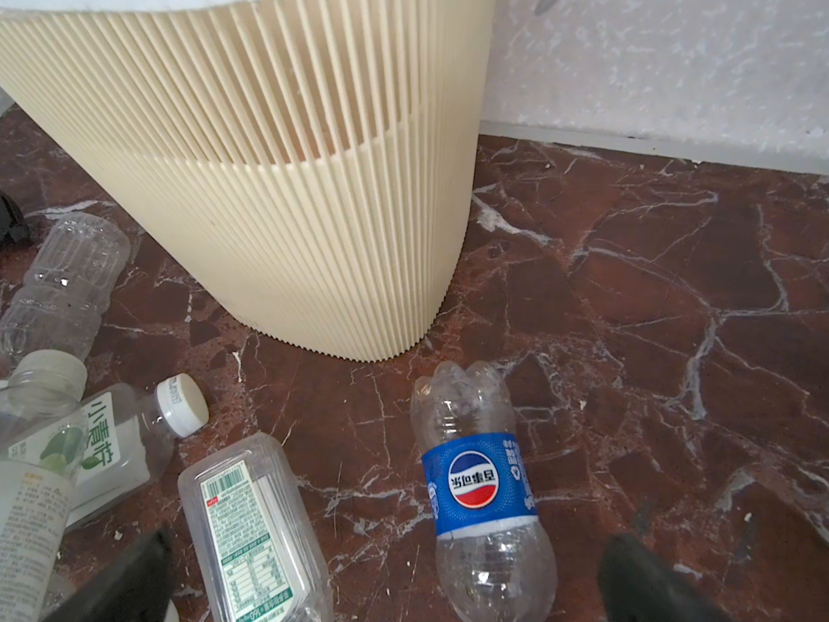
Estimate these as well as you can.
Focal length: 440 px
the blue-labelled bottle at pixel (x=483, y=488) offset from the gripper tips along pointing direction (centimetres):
10
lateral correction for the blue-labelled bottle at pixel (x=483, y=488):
right
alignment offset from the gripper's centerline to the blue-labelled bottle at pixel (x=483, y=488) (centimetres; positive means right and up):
6, -10
